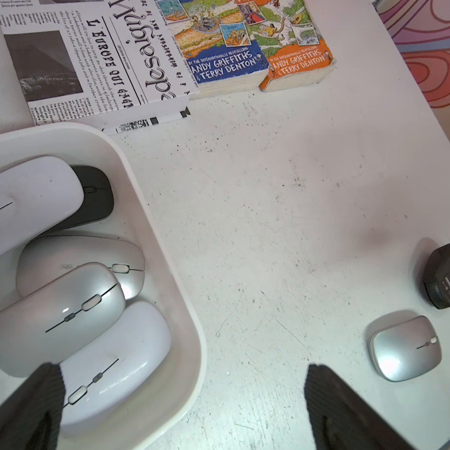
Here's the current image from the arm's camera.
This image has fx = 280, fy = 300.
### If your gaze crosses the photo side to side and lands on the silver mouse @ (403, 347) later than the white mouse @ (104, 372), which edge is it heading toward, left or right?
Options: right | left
right

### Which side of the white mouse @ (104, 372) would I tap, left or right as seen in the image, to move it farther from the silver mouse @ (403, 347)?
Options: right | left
right

